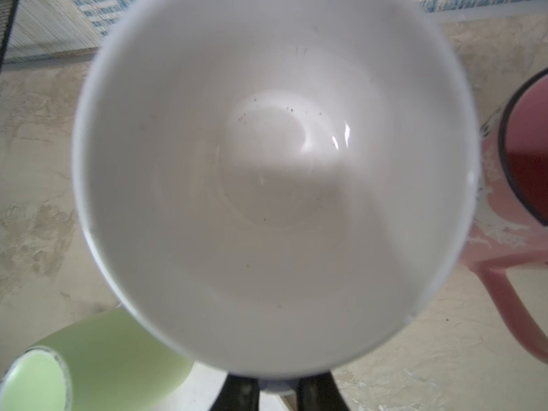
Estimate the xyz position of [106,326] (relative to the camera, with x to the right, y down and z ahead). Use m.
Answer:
(-0.116, 0.079, 0.164)

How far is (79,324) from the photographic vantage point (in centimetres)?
16.3

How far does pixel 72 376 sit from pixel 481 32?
431 mm

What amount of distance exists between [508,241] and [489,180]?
3.1 centimetres

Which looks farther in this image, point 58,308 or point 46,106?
point 46,106

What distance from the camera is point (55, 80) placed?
371mm

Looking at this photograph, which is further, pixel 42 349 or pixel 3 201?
pixel 3 201

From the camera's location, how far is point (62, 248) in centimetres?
29.2

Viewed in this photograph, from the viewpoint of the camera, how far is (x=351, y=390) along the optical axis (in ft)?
0.629

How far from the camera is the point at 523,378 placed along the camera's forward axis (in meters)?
0.169

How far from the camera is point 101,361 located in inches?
5.71

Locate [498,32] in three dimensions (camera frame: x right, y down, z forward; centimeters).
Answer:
(22.9, -16.6, 22.9)

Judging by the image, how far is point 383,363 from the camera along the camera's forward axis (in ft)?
0.625

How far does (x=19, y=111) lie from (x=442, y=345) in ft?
2.051

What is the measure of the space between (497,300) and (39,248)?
468mm

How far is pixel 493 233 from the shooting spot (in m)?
0.117

